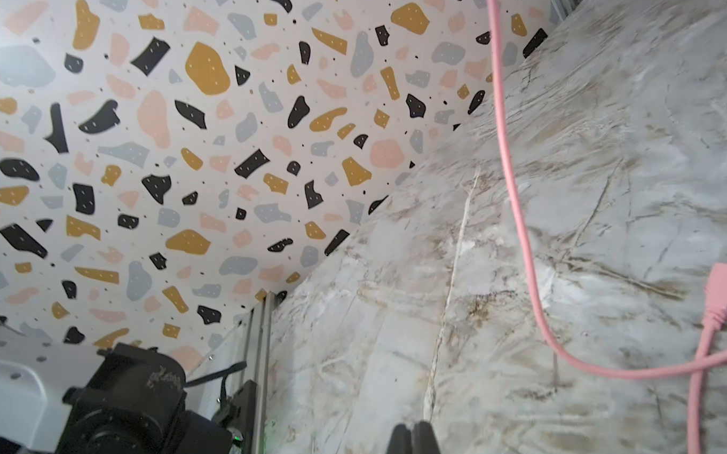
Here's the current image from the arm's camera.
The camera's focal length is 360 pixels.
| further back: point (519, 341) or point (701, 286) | Point (519, 341) |
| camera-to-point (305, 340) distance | 459 mm |
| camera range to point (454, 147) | 536 mm |
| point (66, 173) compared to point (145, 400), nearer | Point (145, 400) |
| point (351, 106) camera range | 617 mm |
